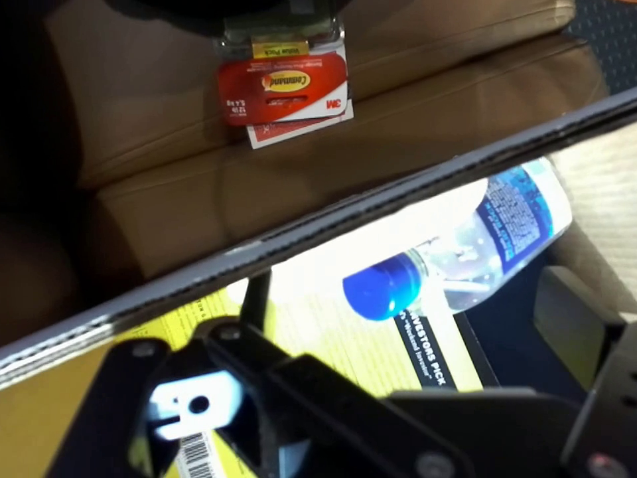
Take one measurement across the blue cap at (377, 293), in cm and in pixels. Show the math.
True size ≈ 3.3 cm
Endpoints: (350, 305), (421, 274)
Size in the image = √((421 − 350)² + (305 − 274)²) = 77 px
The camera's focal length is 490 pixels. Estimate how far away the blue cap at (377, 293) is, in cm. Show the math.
Distance = focal length × true size / size in the image = 490 × 3.3 / 77 = 21.0 cm
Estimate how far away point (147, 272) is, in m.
0.38
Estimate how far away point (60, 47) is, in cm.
36.0
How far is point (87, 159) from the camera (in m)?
0.38
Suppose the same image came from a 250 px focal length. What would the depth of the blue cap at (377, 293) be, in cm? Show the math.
Distance = focal length × true size / size in the image = 250 × 3.3 / 77 = 10.7 cm
